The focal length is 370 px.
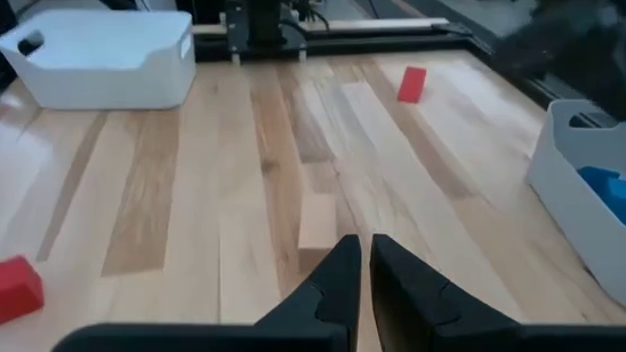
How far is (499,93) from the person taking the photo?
546 millimetres

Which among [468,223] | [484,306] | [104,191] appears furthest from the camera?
[104,191]

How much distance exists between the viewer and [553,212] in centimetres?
34.0

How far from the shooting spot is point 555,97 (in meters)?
0.505

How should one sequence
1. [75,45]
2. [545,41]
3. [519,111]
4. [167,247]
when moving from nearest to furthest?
1. [545,41]
2. [167,247]
3. [519,111]
4. [75,45]

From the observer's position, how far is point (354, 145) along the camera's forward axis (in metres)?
0.432

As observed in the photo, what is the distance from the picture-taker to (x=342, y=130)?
0.459 m

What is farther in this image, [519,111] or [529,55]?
[519,111]

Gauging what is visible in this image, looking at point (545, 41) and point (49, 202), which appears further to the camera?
point (49, 202)

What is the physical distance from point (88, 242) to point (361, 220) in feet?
0.768

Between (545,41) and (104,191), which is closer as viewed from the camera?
(545,41)

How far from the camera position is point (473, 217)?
0.343m

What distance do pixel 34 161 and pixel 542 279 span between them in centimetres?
50.0

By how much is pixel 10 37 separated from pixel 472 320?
1.915 ft

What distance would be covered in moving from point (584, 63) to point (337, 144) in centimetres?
24.8

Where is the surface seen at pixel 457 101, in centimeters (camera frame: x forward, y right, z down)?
(52.4, 20.7, -10.7)

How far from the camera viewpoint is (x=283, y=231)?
1.078 feet

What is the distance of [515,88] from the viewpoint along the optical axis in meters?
0.560

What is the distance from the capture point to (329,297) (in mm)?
67

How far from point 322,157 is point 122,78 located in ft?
0.852

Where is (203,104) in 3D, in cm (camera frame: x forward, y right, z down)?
(50.2, -14.4, -9.4)

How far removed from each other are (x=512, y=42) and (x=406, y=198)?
174 mm

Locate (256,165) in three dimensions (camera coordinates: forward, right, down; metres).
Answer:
(0.403, -0.060, -0.011)
